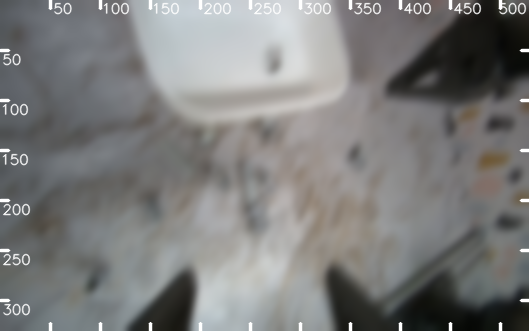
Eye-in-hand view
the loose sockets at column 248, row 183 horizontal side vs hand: left
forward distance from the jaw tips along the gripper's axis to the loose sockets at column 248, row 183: 5.5 inches
